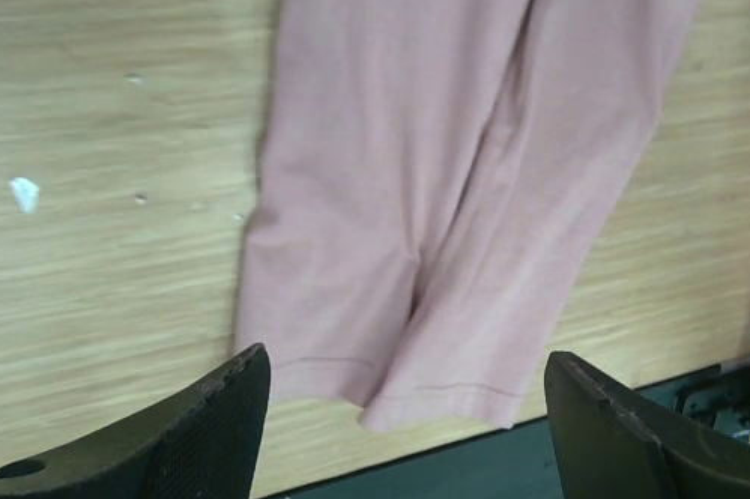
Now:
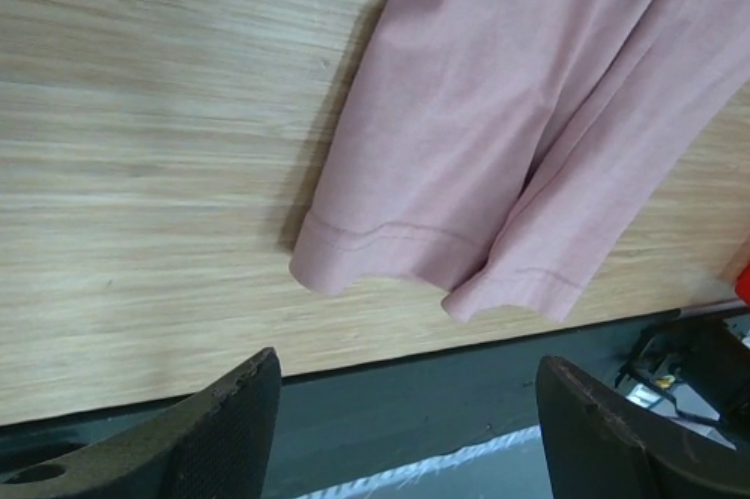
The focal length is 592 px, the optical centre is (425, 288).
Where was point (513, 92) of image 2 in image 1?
[375, 259]
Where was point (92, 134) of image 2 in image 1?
[95, 368]
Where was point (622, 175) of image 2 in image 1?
[526, 281]
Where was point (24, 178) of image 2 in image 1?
[68, 399]
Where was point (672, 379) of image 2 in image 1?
[744, 435]
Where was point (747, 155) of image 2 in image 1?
[692, 218]
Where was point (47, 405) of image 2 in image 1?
out of view
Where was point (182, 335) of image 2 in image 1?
hidden
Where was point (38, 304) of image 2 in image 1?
hidden
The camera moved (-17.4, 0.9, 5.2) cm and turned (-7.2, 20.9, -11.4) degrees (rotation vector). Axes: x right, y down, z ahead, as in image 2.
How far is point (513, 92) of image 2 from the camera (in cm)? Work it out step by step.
Match in image 1: (375, 259)
Lens distortion: small
Corrected for the turn = (375, 259) rotated by (7.2, -20.9, 11.4) degrees = (154, 142)
Parallax in x = 154 - 513 = -359 px
Pixels from centre = 154 - 425 = -271 px
Depth = (focal length · move right - pixels from centre · move ahead) / parallax = (592 · (-17.4) - (-271) · 5.2) / (-359) = (-10300.8 - (-1409.2)) / (-359) = -8891.6 / (-359) = 24.8 cm
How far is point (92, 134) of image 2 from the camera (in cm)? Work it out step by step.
Match in image 1: (95, 368)
Lens distortion: small
Corrected for the turn = (95, 368) rotated by (7.2, -20.9, 11.4) degrees = (-285, 191)
Parallax in x = -285 - 92 = -377 px
Pixels from centre = -285 - 425 = -710 px
Depth = (focal length · move right - pixels from centre · move ahead) / parallax = (592 · (-17.4) - (-710) · 5.2) / (-377) = (-10300.8 - (-3692)) / (-377) = -6608.8 / (-377) = 17.5 cm
